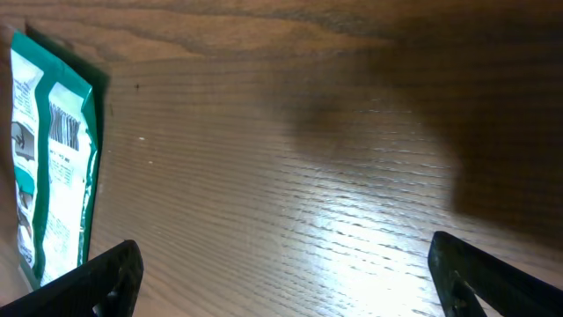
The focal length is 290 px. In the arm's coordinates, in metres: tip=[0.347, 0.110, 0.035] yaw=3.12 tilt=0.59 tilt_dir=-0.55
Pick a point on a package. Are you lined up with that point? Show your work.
Package: pixel (54, 114)
Going straight down, the gripper lands at: (328, 219)
Offset right in the image ≈ -0.228 m
Offset up in the image ≈ 0.048 m
Image right, in the arm's axes = (cos(yaw), sin(yaw)) = (cos(3.12), sin(3.12)) = (-1.000, 0.022)
Image up, in the arm's axes = (-sin(yaw), cos(yaw)) = (-0.022, -1.000)
Move = offset right · image right + offset up · image up = -0.228 · (-1.000, 0.022) + 0.048 · (-0.022, -1.000) = (0.227, -0.053) m
Goal = tip + move = (0.347, 0.110) + (0.227, -0.053) = (0.574, 0.057) m
Length of the move = √(0.227² + (-0.053)²) = 0.233 m
Lined up (within 0.02 m)? 0.233 ≥ 0.02, so no
